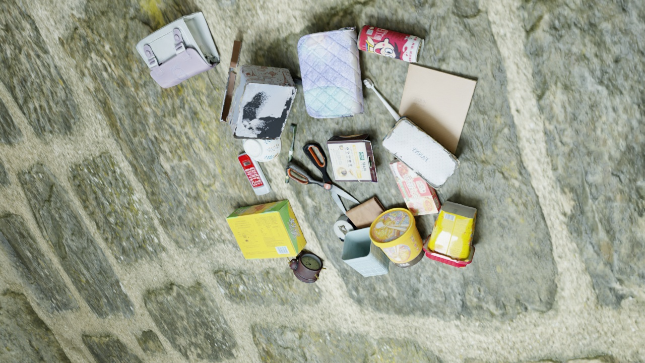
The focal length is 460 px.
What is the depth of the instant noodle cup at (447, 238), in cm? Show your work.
Edges: (461, 204), (444, 263)
Physical size ≈ 14.6 cm
Apparent size = sqrt((461 - 444)^2 + (263 - 204)^2) = 61 px
Distance from the camera = focal length * physical size / apparent size = 460 * 14.6 / 61 = 110.1 cm
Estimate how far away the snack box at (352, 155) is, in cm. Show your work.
Edges: (329, 158), (374, 158)
Physical size ≈ 11.2 cm
Apparent size = 374 - 329 = 45 px
Distance from the camera = focal length * physical size / apparent size = 460 * 11.2 / 45 = 114.5 cm
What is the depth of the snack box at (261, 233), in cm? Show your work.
Edges: (230, 229), (301, 229)
Physical size ≈ 21.4 cm
Apparent size = 301 - 230 = 71 px
Distance from the camera = focal length * physical size / apparent size = 460 * 21.4 / 71 = 138.6 cm
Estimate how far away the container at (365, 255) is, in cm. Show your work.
Edges: (365, 227), (365, 277)
Physical size ≈ 13.2 cm
Apparent size = 277 - 227 = 50 px
Distance from the camera = focal length * physical size / apparent size = 460 * 13.2 / 50 = 121.4 cm
